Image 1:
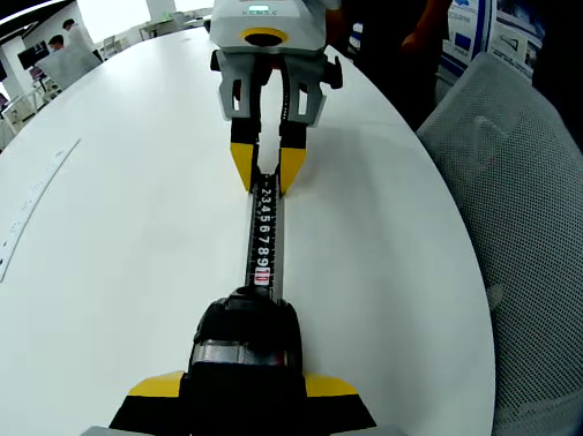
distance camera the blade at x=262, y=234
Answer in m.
Around 0.197m
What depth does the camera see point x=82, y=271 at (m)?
Around 0.175m
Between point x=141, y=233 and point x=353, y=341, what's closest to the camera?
Point x=353, y=341
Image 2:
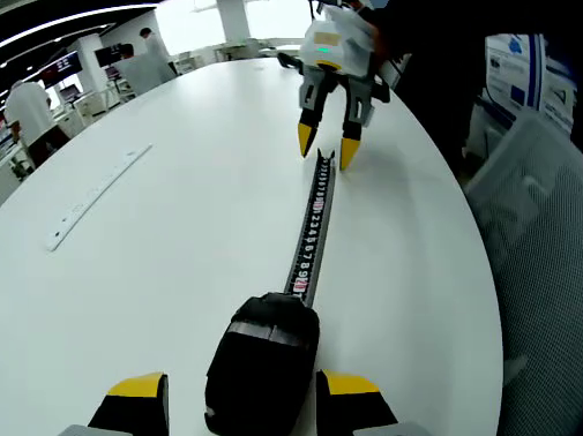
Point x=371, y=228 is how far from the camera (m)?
Around 0.260m
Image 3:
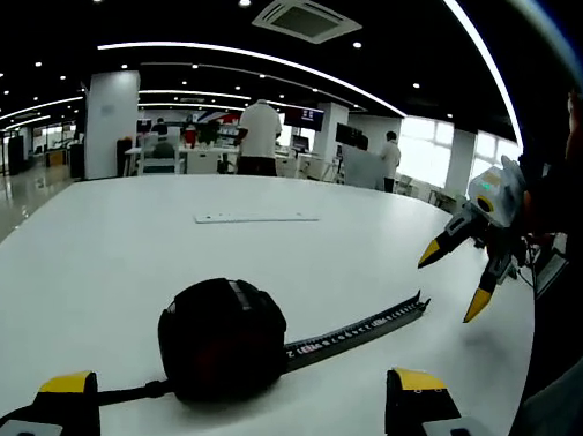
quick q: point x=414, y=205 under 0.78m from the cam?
Nope
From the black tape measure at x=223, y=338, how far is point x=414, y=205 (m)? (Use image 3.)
Around 1.137m
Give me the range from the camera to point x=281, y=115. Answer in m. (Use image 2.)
Around 0.539m
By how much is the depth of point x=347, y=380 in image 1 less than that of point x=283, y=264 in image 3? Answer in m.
0.212m
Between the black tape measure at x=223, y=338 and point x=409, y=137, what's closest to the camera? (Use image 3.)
The black tape measure at x=223, y=338
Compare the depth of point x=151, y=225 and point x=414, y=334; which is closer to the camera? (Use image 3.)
Point x=414, y=334
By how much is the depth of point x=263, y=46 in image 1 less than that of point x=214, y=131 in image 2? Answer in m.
0.340m
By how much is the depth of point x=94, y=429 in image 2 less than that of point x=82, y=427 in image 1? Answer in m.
0.050m
